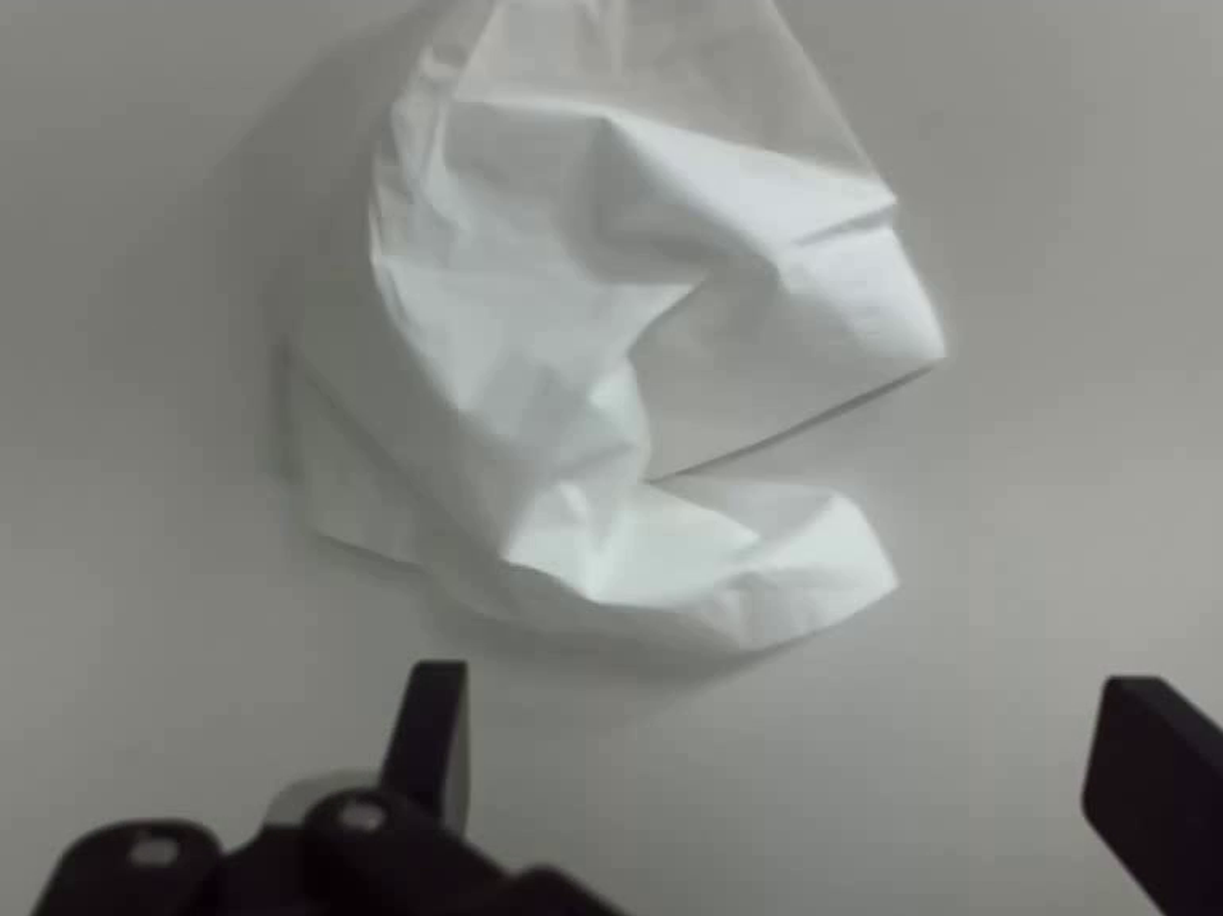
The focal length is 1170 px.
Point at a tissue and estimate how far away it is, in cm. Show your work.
Pixel: (593, 337)
Opposite edges: (313, 269), (945, 355)
Apparent size = √((945 - 313)² + (355 - 269)²) = 638 px
Actual size ≈ 17.4 cm
Distance = focal length × actual size / apparent size = 1170 × 17.4 / 638 = 31.9 cm
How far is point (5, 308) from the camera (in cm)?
35.2
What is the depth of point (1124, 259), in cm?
29.3
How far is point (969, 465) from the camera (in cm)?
32.2
